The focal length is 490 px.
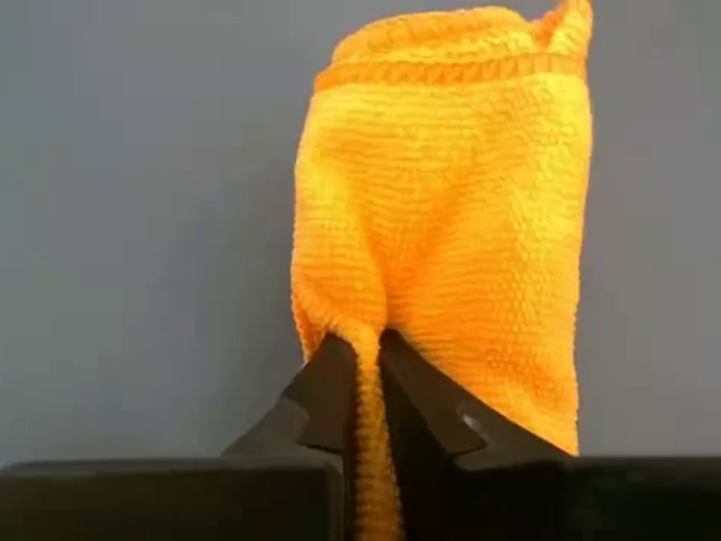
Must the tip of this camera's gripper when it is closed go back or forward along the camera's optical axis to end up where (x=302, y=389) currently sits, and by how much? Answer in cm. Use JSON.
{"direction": "back", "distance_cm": 3.3}

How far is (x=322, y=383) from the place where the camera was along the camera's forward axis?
80mm

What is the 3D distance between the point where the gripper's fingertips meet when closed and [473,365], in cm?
2.4

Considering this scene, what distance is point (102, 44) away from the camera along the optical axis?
119 mm

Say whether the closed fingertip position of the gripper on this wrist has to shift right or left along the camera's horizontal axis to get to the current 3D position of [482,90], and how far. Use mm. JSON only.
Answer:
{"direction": "right", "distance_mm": 25}

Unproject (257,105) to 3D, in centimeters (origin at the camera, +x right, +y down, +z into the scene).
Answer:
(-2.6, -4.2, 12.2)

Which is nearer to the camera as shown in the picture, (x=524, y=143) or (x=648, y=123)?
(x=524, y=143)

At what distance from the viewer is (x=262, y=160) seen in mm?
118

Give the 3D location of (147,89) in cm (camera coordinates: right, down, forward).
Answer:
(-5.3, -4.5, 11.7)

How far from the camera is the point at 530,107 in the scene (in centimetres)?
10.2

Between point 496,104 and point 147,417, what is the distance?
0.10m

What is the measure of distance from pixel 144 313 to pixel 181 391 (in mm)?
18

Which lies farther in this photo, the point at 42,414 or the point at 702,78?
the point at 702,78

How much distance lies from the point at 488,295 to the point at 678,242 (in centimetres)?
6.8

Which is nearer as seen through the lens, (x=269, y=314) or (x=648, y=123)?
(x=269, y=314)

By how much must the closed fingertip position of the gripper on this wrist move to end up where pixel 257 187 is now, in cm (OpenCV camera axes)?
(-2.5, -4.0, 0.5)

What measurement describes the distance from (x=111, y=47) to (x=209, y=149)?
3.9 cm

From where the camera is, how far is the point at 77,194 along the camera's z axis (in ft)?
0.34

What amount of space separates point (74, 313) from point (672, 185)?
0.15m

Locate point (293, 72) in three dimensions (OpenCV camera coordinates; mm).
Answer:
(-18, -52, 128)

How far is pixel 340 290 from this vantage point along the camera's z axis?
0.10 metres

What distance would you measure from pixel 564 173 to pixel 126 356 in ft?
0.32

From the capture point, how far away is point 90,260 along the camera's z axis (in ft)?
0.33

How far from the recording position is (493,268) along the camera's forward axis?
99 mm

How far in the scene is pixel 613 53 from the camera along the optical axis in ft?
0.49
